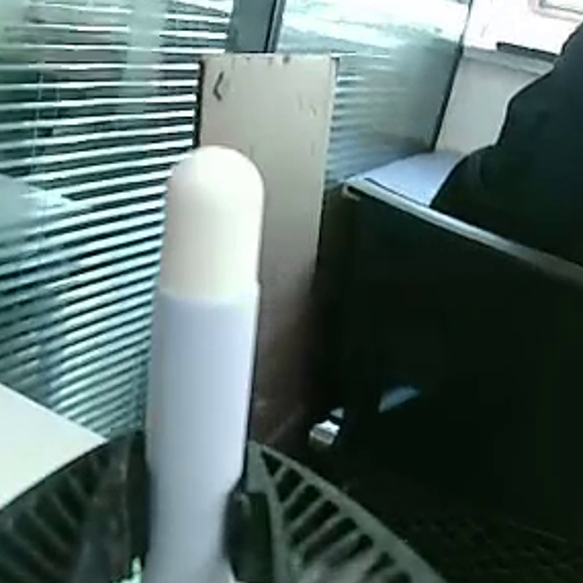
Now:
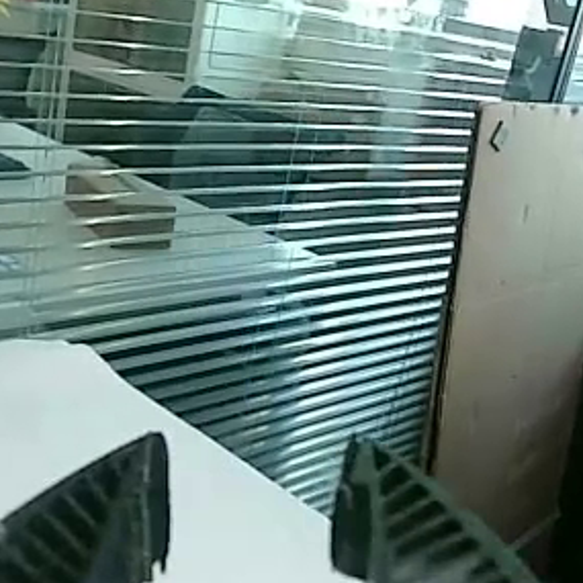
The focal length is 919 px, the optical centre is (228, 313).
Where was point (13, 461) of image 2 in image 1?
out of view
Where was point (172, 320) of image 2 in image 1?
out of view
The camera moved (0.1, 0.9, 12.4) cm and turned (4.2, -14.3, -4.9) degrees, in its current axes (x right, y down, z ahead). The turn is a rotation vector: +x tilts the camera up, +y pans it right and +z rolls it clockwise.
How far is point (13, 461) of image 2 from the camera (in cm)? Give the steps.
Same point in image 1: out of view, so can't triangulate
Depth: about 64.6 cm
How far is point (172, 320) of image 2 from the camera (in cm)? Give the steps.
Same point in image 1: out of view, so can't triangulate
Depth: about 100.9 cm
